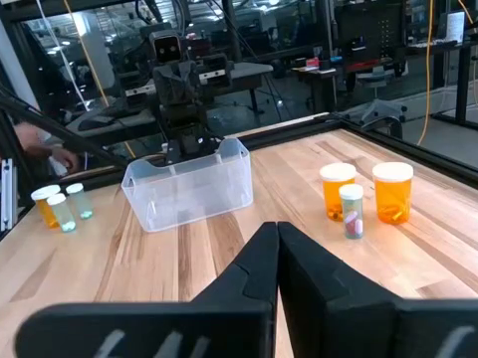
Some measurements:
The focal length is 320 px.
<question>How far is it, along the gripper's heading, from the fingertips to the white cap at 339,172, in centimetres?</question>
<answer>29.1 cm.</answer>
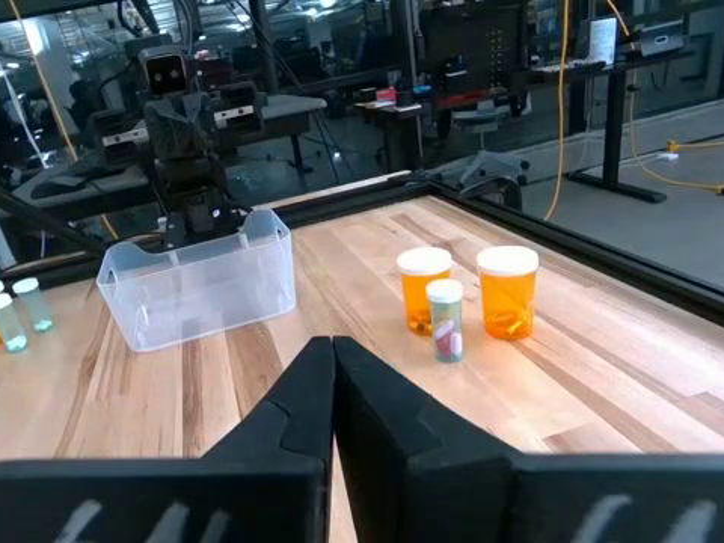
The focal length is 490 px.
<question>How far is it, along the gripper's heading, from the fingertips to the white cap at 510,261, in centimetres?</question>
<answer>26.2 cm.</answer>
